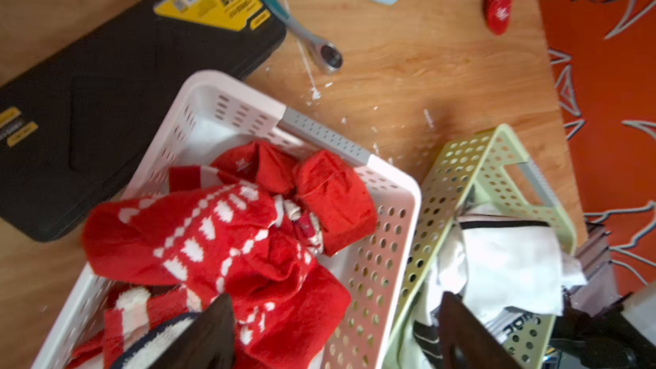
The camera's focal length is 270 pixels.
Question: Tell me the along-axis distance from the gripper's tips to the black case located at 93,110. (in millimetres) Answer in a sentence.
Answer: Along the tool axis, the black case located at 93,110 sits beyond the tool tip by 123 millimetres.

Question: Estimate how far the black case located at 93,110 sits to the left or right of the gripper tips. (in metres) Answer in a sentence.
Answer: Relative to the jaws, the side-to-side position of the black case located at 93,110 is 0.175 metres to the left.

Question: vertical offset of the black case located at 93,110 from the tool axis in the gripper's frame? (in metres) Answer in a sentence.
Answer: The gripper's vertical error to the black case located at 93,110, expressed in its own frame, is 0.028 metres up.

